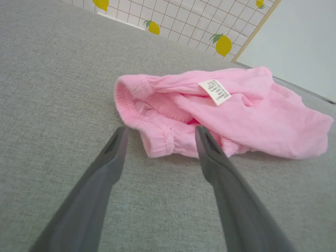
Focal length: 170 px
how far the bunched waistband near <127, 104> from the point at <196, 36>
I need it in centimeters. Digits only.
76.0
The bunched waistband near <127, 104> and the point at <163, 49>: which is further from the camera?
point at <163, 49>
How far into the scene is the point at <115, 105>, counting from the camera (centimeters)? Digits only.
17.3
Distance from the point at <267, 124> to the point at <163, 49> (centimeters)? Digits only.
19.7
So is the point at <50, 67> further from the camera than 40 cm, would you say?
no
